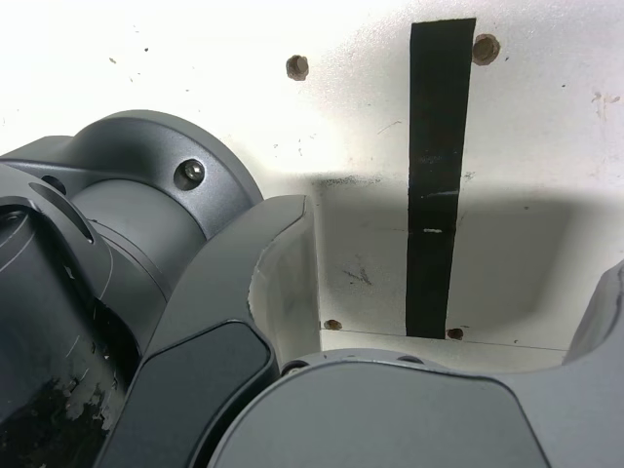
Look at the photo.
Q1. how wide would u say the black strip at (436, 175) is
Use centimetres.
A1. 2.0

Q2. Find the distance between the black strip at (436, 175) and the camera. Use centimetres.
A2. 15.2

